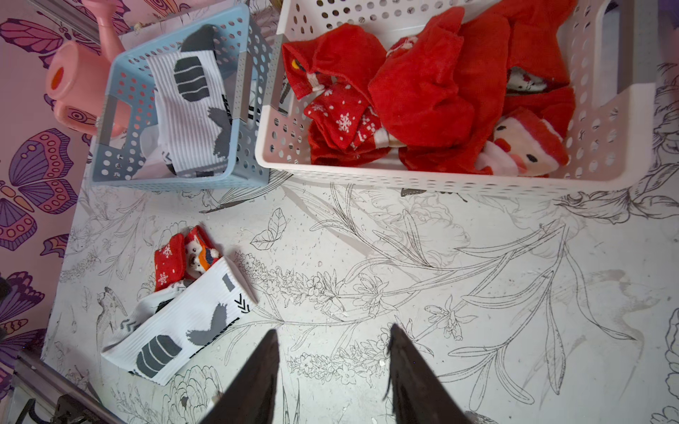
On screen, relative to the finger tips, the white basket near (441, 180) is higher.
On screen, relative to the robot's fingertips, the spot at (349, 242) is higher.
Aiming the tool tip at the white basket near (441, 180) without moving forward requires 8 cm right and 2 cm up.
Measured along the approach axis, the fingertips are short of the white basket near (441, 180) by 11 cm.
